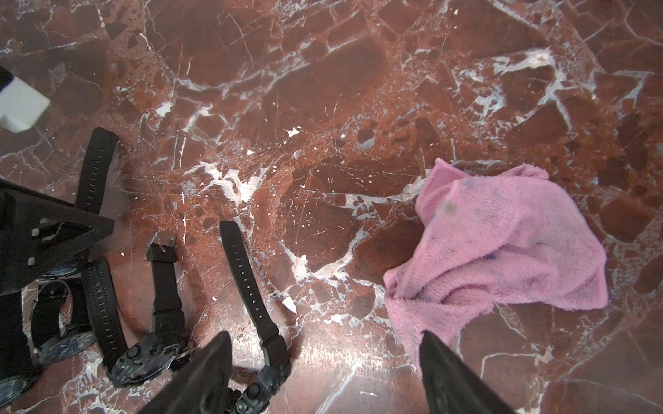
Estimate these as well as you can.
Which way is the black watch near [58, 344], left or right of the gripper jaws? I'd say left.
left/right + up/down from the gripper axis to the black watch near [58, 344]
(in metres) It's 0.252 m to the left and 0.118 m down in the gripper's frame.
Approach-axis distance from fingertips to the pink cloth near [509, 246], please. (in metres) The pink cloth near [509, 246]: 0.090 m.
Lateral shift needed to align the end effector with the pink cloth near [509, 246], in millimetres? Estimate: 145 mm to the right.
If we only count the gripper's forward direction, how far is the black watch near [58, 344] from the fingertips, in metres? Around 0.079 m to go.
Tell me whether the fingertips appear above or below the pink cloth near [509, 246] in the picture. The fingertips appear below the pink cloth near [509, 246] in the picture.
